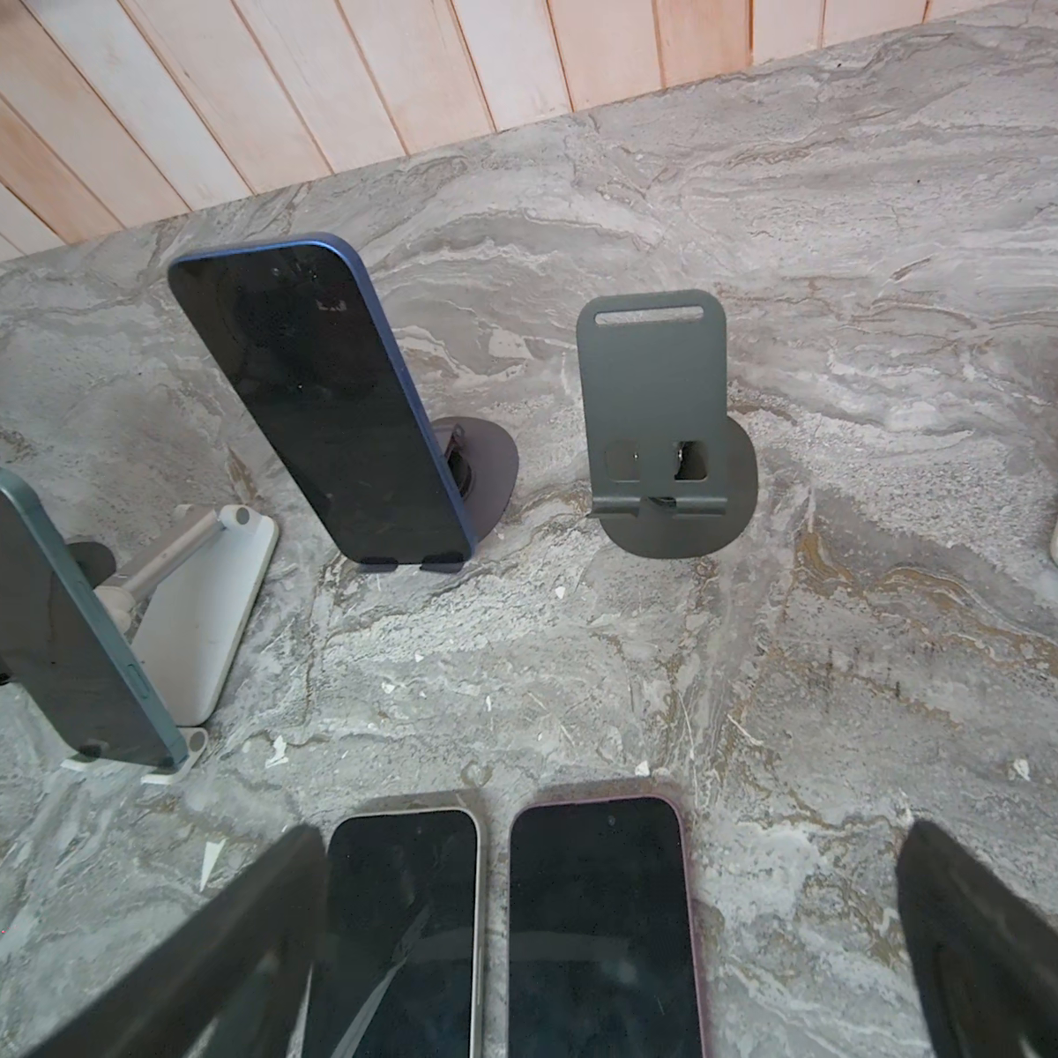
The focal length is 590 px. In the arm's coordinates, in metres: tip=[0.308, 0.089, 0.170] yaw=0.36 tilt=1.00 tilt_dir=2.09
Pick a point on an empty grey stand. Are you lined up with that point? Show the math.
Empty grey stand: pixel (665, 430)
Going straight down, the gripper lands at: (701, 864)
Error right in the picture ≈ 0.004 m
Error up in the picture ≈ 0.144 m
Picture right, in the arm's axes = (cos(yaw), sin(yaw)) = (cos(0.36), sin(0.36)) = (0.936, 0.352)
Picture up, in the arm's axes = (-sin(yaw), cos(yaw)) = (-0.352, 0.936)
Move = error right × picture right + error up × picture up = 0.004 × (0.936, 0.352) + 0.144 × (-0.352, 0.936) = (-0.047, 0.136) m
Target = tip + move = (0.308, 0.089) + (-0.047, 0.136) = (0.261, 0.225) m
Length of the move = √((-0.047)² + 0.136²) = 0.144 m
Lined up (within 0.02 m)? 0.144 ≥ 0.02, so no
